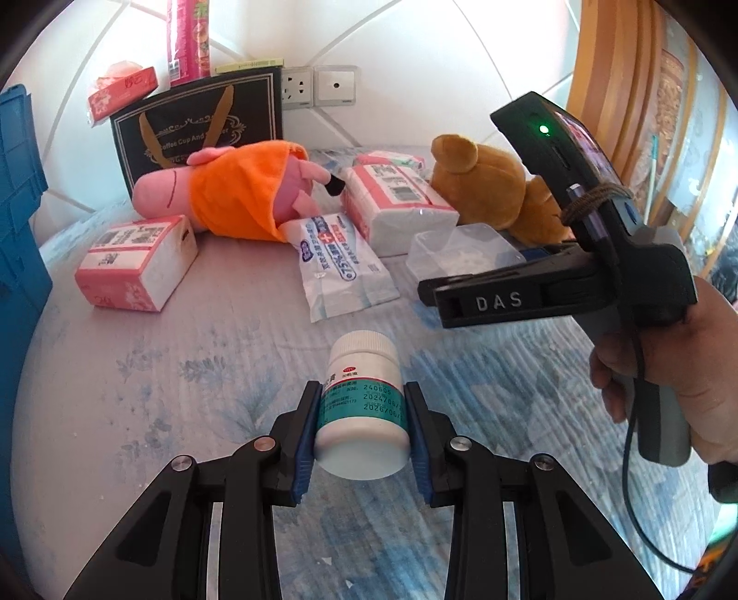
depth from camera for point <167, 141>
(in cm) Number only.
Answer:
28.9
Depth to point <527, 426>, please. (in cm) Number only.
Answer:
16.1
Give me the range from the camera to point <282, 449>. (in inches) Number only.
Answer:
3.1
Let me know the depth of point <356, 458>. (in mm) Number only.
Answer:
88
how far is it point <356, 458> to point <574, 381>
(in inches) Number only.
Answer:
7.9
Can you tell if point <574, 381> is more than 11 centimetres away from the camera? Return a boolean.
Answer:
True
